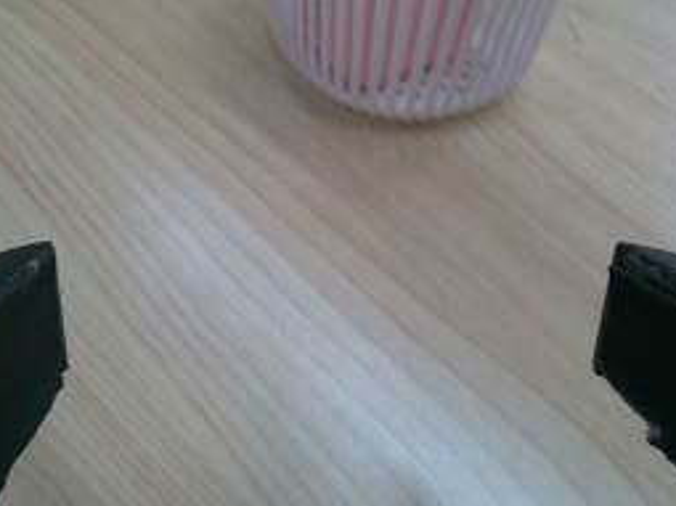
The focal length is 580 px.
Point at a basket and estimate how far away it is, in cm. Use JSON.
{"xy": [425, 3], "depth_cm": 17.7}
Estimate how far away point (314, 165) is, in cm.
22.3
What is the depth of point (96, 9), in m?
0.286
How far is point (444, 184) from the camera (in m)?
0.216
